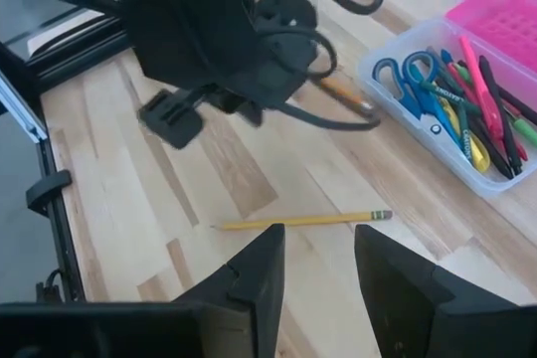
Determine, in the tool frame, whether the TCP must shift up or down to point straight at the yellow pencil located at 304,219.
down
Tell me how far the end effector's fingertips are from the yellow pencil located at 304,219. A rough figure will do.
23 cm
